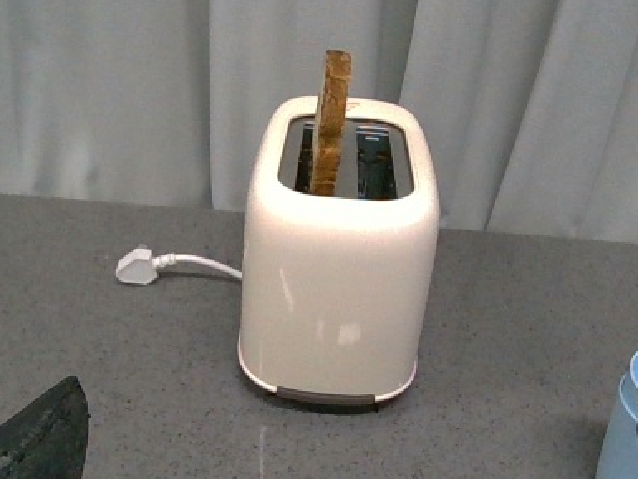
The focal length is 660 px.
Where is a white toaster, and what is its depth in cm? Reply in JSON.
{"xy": [337, 267], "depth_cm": 41.4}
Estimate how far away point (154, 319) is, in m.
0.570
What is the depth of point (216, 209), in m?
0.744
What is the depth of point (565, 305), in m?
0.623
